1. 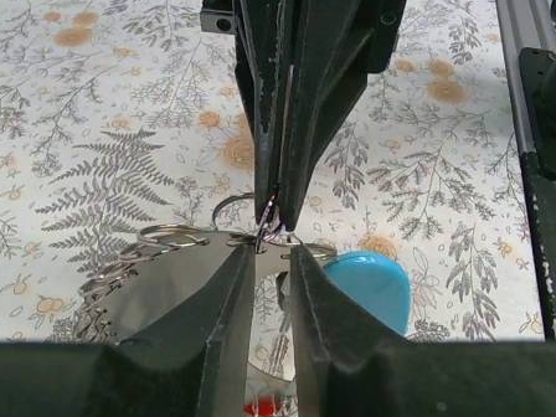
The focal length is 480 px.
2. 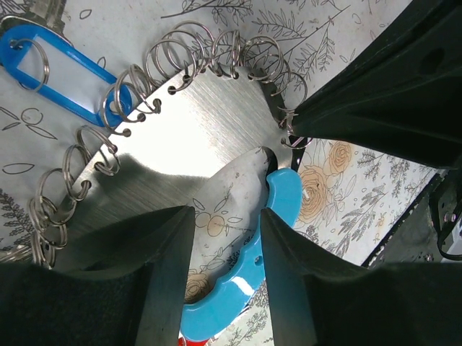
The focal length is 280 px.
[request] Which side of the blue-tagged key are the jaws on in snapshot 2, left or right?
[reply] Right
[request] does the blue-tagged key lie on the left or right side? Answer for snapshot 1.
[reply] Right
